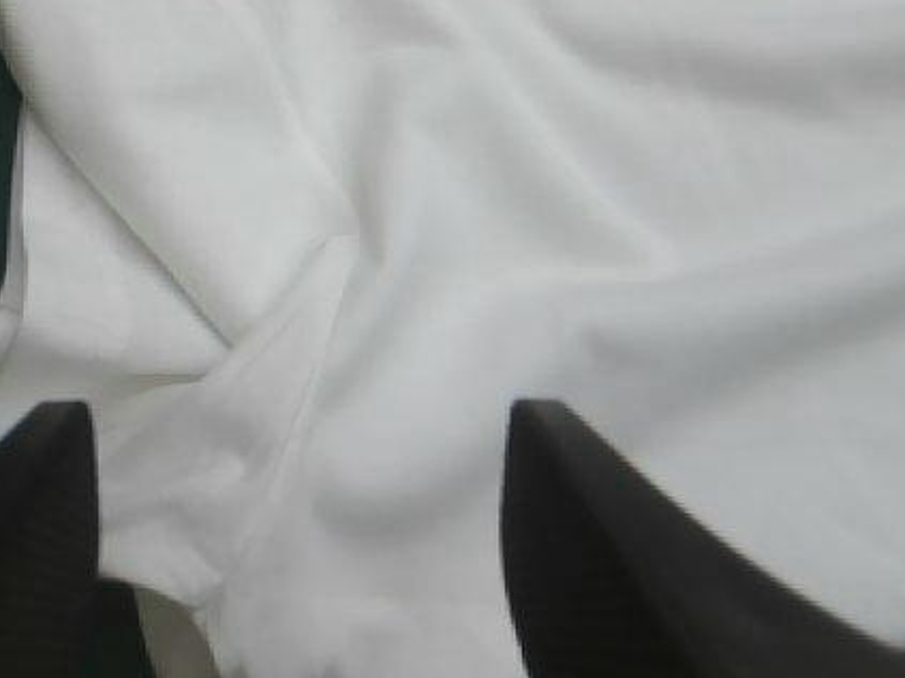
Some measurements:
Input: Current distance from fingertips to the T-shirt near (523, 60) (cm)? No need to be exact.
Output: 17 cm.
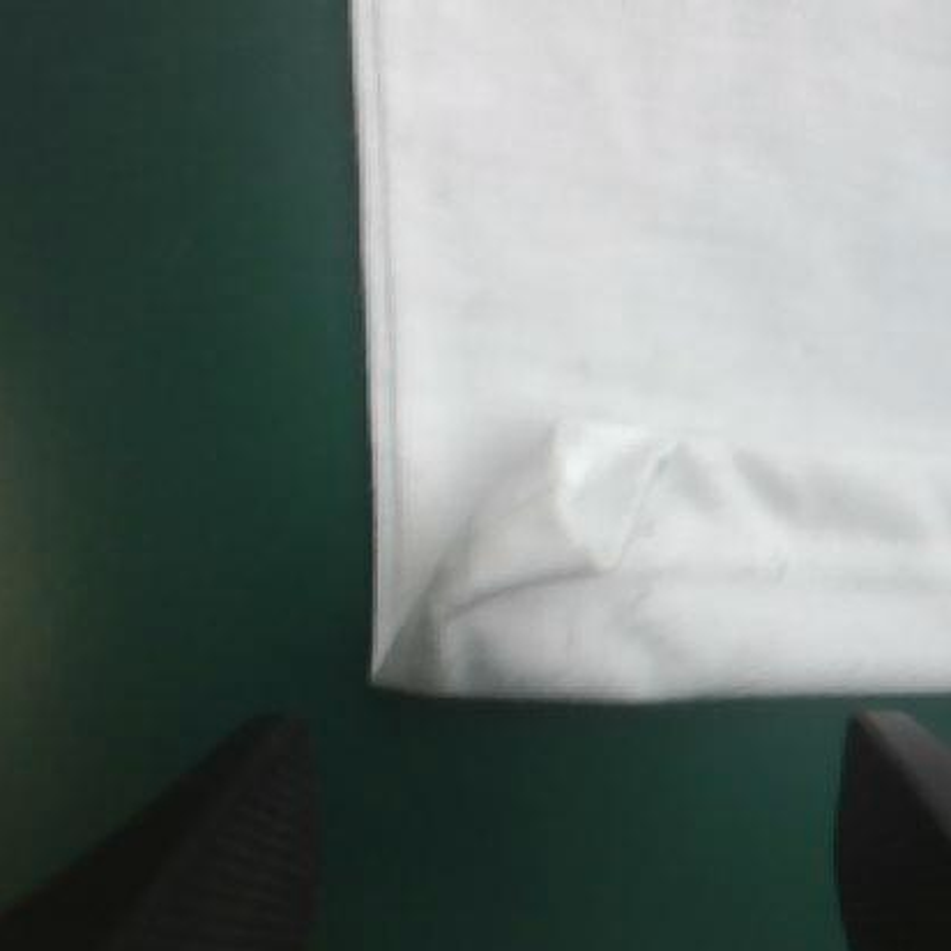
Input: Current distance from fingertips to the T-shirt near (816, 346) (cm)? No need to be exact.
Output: 8 cm.
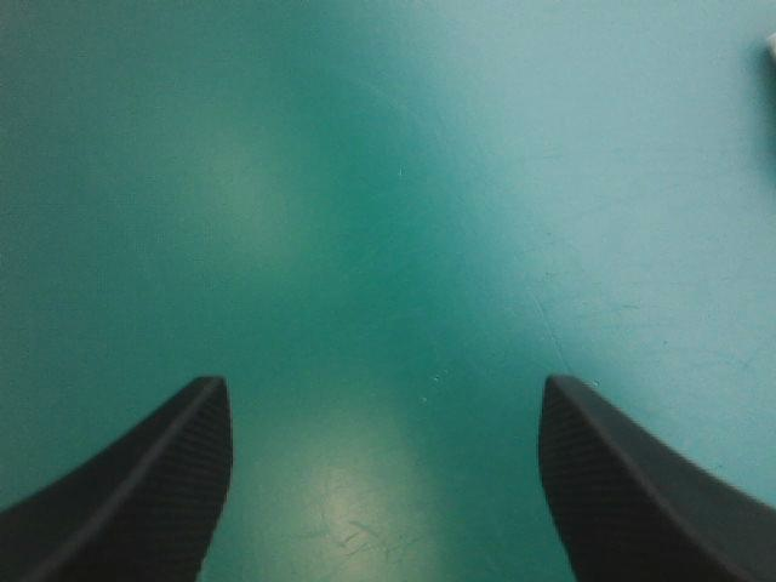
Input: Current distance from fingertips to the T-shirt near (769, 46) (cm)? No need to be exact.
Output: 32 cm.
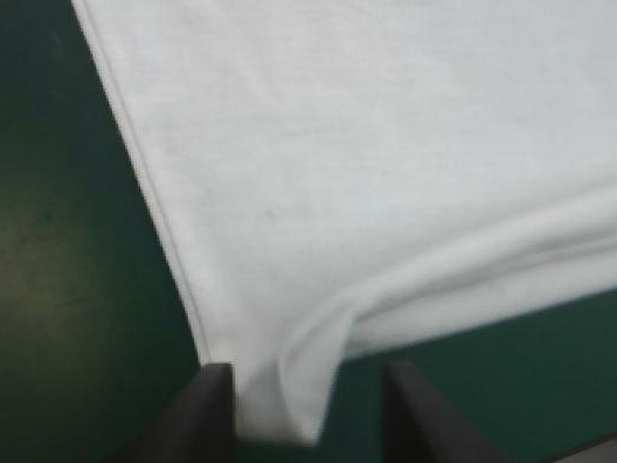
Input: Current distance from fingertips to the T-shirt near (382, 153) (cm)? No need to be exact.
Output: 7 cm.
